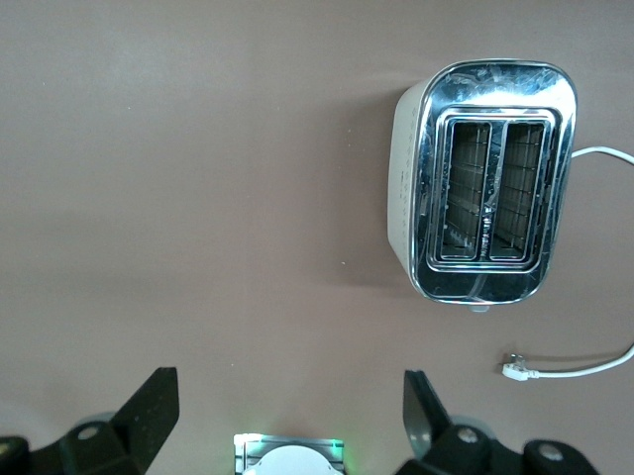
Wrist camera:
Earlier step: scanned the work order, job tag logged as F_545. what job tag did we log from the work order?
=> The logged job tag was F_545.
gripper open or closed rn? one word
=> open
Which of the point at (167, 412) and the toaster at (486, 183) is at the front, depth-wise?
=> The point at (167, 412).
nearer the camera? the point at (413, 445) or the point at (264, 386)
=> The point at (413, 445).
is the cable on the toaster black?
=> No, the cable is white.
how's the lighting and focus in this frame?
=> a bit dim, mostly sharp
